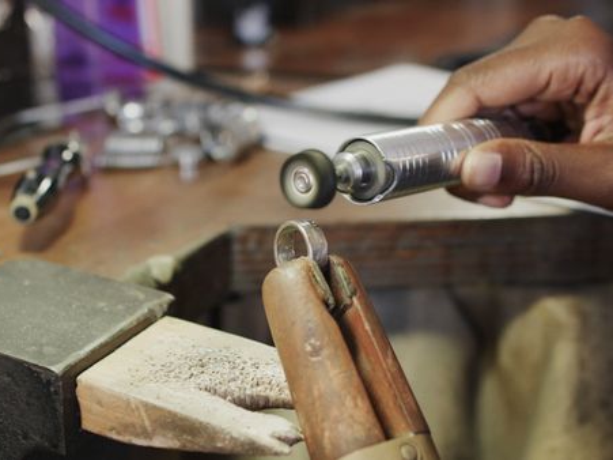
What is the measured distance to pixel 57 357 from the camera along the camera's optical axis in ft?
1.23

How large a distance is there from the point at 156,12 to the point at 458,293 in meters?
0.59

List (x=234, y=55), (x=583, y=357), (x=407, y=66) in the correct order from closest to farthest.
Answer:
1. (x=583, y=357)
2. (x=407, y=66)
3. (x=234, y=55)

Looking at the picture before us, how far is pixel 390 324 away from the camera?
2.26 feet

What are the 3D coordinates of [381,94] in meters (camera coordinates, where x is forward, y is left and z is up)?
(0.94, -0.08, 0.15)

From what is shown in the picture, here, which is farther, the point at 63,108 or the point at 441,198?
the point at 63,108

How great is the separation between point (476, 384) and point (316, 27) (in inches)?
41.8

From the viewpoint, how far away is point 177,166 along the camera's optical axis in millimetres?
726

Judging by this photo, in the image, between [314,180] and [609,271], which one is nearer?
[314,180]

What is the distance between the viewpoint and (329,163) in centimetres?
37

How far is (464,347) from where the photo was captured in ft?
2.26

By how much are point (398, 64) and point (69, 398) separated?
2.83 feet

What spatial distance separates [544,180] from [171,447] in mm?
280

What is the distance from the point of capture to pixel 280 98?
889 millimetres

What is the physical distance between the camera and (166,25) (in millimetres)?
1056

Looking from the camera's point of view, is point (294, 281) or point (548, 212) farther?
point (548, 212)

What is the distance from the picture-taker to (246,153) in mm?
758

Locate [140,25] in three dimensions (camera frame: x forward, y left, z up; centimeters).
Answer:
(104, 21, 26)

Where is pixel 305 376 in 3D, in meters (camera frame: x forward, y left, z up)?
(0.34, 0.00, -0.06)

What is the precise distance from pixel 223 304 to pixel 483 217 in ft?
0.70

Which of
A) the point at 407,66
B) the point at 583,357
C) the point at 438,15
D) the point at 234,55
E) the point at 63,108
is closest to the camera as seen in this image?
the point at 583,357

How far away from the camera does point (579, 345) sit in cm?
63

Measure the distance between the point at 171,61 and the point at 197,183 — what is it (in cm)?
43
